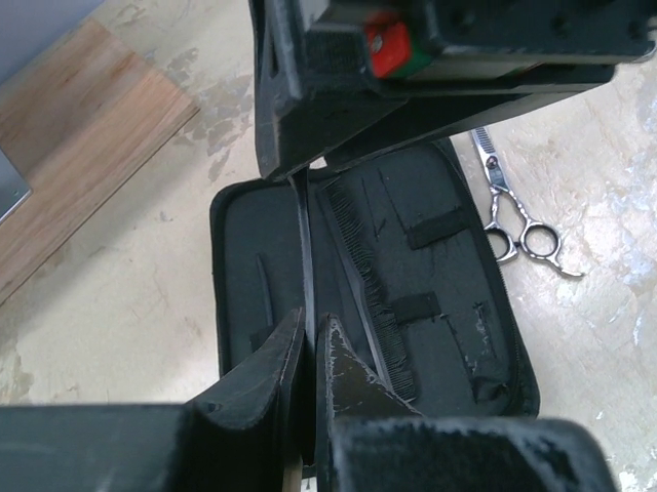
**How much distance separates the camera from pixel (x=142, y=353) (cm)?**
34.5 cm

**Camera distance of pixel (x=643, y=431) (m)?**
0.237 m

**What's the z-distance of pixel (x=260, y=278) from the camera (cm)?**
31.7 cm

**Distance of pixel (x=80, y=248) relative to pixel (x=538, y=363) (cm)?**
38.6 cm

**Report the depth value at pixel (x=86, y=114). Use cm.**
45.2 cm

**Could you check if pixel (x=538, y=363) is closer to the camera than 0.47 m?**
yes

